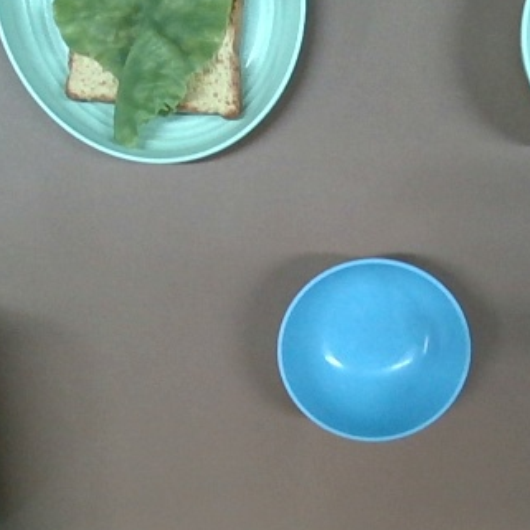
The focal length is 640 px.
Looking at this image, is the blue bowl at x=373, y=349 narrow enough for a gripper whose fingers open to 320 mm?
Answer:
yes
Determine whether the blue bowl at x=373, y=349 must move left or right to become horizontally centred in the image.
Answer:
left
